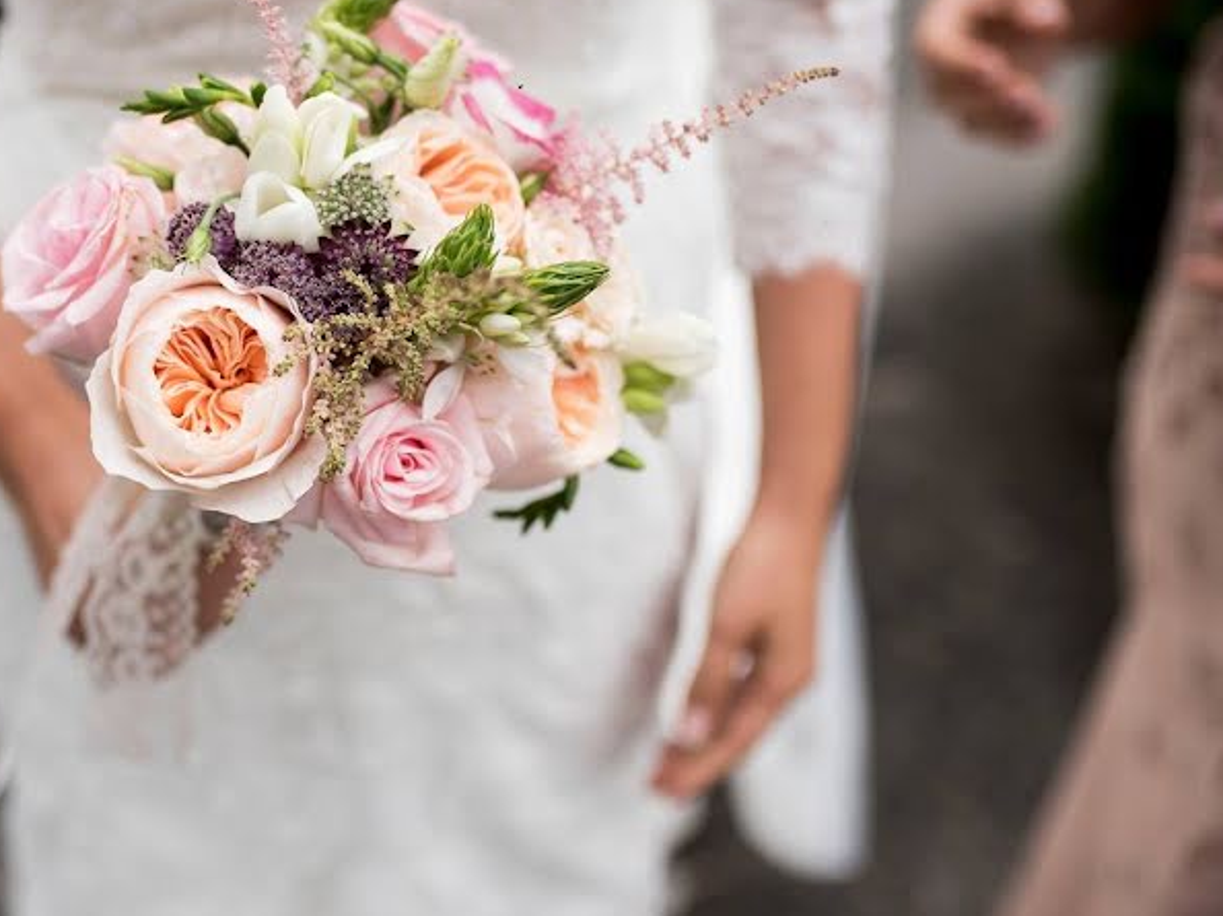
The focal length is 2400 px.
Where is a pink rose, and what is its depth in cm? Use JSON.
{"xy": [206, 394], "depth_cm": 86.3}
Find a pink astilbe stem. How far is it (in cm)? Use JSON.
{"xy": [659, 151], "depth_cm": 91.0}
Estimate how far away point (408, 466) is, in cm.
87.6
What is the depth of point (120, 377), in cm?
85.9
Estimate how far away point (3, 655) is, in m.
1.268
